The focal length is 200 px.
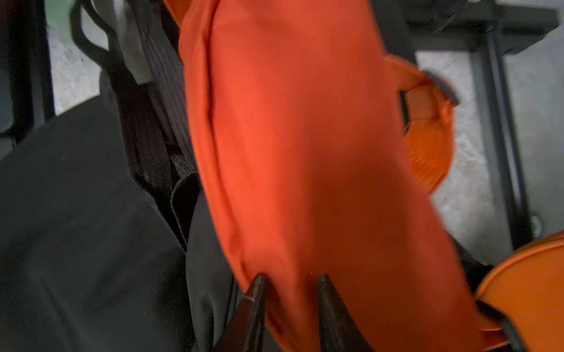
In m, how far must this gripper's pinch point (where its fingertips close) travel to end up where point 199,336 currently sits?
0.064

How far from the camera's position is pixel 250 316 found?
0.227 ft

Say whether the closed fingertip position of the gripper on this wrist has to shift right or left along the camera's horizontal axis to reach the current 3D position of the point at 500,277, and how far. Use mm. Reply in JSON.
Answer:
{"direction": "right", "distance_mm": 191}

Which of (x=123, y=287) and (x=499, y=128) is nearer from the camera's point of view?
(x=123, y=287)

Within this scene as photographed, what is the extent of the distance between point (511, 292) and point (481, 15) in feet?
0.882

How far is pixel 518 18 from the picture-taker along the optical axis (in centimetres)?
23.6

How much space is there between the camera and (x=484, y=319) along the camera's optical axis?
0.561 ft

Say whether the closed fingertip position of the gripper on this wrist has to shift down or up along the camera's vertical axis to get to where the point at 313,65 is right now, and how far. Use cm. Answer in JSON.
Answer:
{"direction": "up", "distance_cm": 10.4}

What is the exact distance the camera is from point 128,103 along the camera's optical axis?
11.6 centimetres

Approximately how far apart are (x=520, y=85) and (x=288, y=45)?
1.281ft

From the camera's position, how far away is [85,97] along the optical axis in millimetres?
148

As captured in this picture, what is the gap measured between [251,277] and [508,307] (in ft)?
0.766

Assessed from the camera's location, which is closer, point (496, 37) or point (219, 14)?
point (219, 14)

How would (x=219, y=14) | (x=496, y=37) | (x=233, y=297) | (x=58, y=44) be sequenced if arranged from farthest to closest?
(x=496, y=37)
(x=58, y=44)
(x=233, y=297)
(x=219, y=14)

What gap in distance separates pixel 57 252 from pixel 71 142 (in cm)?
6.2

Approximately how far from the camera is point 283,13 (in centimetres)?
10.0

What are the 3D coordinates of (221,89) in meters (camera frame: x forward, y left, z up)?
(0.089, 0.029, 0.036)

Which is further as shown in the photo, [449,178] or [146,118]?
[449,178]

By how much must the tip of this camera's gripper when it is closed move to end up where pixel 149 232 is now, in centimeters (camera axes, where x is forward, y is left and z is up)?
(3.0, 8.8, 1.6)

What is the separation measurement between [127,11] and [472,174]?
0.389 metres

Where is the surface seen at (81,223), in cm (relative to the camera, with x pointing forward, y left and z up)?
(11.8, 12.3, -2.8)

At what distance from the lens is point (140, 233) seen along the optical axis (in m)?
0.124

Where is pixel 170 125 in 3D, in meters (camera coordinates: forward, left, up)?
(0.130, 0.077, 0.030)

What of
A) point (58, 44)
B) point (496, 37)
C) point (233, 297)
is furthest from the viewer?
point (496, 37)

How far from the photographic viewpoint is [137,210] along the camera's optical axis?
0.126 metres

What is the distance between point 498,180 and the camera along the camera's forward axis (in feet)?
0.816

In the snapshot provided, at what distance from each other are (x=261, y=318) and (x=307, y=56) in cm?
11.5
